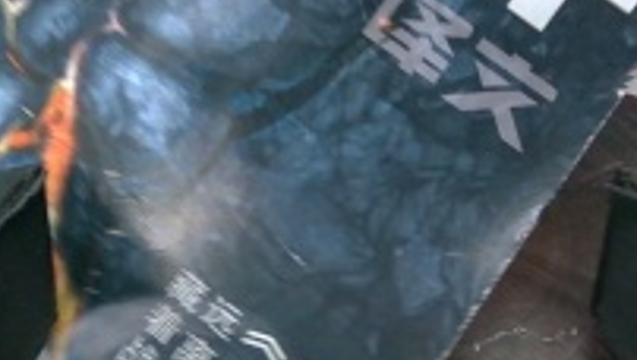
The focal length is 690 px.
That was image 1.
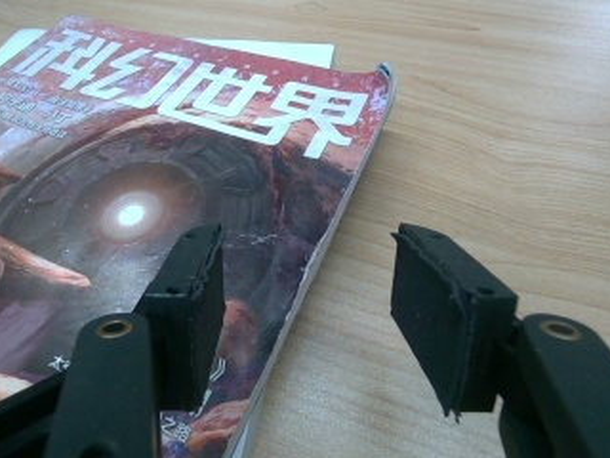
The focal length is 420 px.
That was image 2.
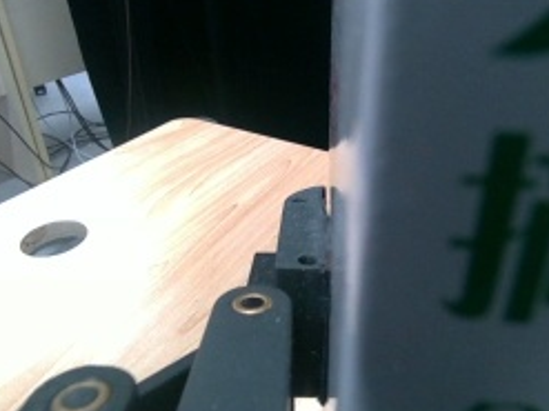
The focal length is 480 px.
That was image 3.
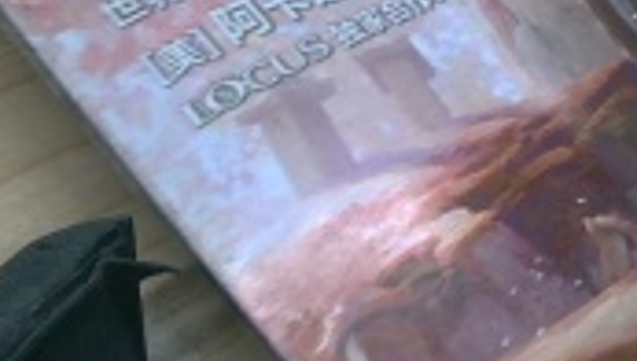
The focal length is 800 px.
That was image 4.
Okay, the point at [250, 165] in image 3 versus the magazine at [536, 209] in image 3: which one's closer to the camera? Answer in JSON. {"estimate": "magazine at [536, 209] in image 3"}
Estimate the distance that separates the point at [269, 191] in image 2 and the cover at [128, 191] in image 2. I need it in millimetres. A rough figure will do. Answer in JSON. {"estimate_mm": 51}
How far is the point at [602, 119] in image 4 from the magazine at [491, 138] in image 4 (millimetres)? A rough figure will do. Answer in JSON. {"estimate_mm": 18}
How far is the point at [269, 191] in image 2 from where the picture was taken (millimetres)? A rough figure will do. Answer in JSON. {"estimate_mm": 143}
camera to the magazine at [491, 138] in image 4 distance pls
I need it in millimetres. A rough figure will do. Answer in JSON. {"estimate_mm": 102}
